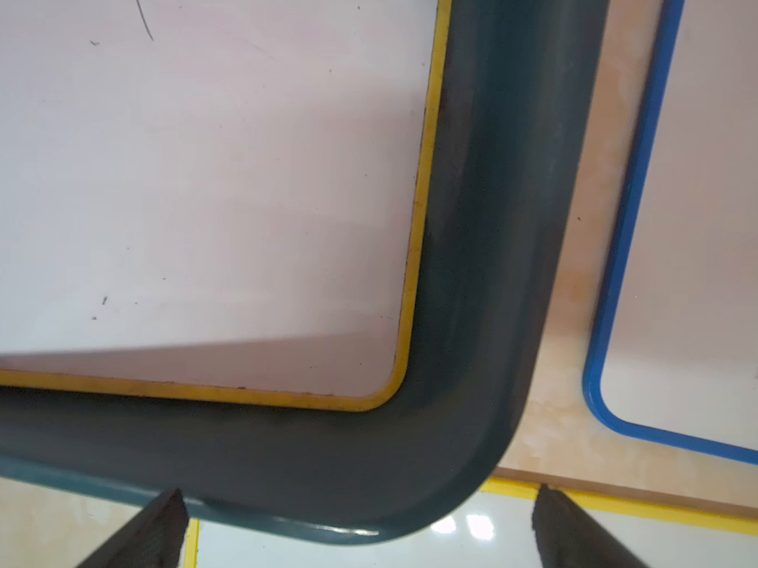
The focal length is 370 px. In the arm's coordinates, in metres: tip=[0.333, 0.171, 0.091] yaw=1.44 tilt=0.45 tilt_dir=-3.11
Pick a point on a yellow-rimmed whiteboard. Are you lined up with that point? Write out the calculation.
Yellow-rimmed whiteboard: at (128, 204)
Spot straight below the gripper: (367, 424)
Error right in the picture ≈ -0.108 m
Error up in the picture ≈ 0.093 m
Picture right, in the arm's axes = (cos(yaw), sin(yaw)) = (cos(1.44), sin(1.44)) = (0.130, 0.991)
Picture up, in the arm's axes = (-sin(yaw), cos(yaw)) = (-0.991, 0.130)
Move = error right · picture right + error up · picture up = -0.108 · (0.130, 0.991) + 0.093 · (-0.991, 0.130) = (-0.106, -0.095) m
Goal = tip + move = (0.333, 0.171) + (-0.106, -0.095) = (0.227, 0.076) m
Distance to move = √((-0.106)² + (-0.095)²) = 0.142 m
Lined up (within 0.02 m)? 0.142 ≥ 0.02, so no
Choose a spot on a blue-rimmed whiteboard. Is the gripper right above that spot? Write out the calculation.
Blue-rimmed whiteboard: at (733, 366)
Spot straight below the gripper: (367, 424)
Error right in the picture ≈ 0.159 m
Error up in the picture ≈ 0.027 m
Picture right, in the arm's axes = (cos(yaw), sin(yaw)) = (cos(1.44), sin(1.44)) = (0.130, 0.991)
Picture up, in the arm's axes = (-sin(yaw), cos(yaw)) = (-0.991, 0.130)
Move = error right · picture right + error up · picture up = 0.159 · (0.130, 0.991) + 0.027 · (-0.991, 0.130) = (-0.006, 0.161) m
Goal = tip + move = (0.333, 0.171) + (-0.006, 0.161) = (0.327, 0.332) m
Distance to move = √((-0.006)² + 0.161²) = 0.161 m
Lined up (within 0.02 m)? 0.161 ≥ 0.02, so no
